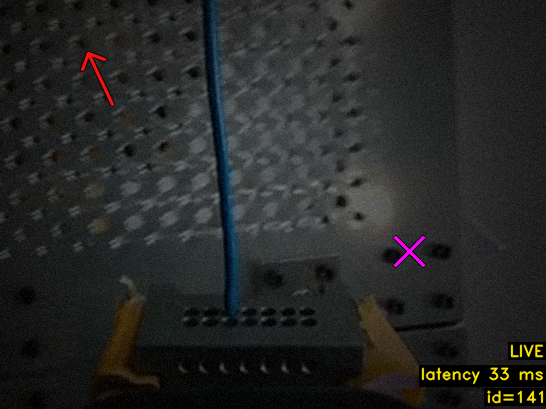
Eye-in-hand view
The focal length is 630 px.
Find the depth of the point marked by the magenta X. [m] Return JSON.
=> {"answer_m": 0.378}
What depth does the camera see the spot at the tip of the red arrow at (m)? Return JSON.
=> {"answer_m": 0.343}
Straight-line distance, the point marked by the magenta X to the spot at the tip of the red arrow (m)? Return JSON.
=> {"answer_m": 0.215}
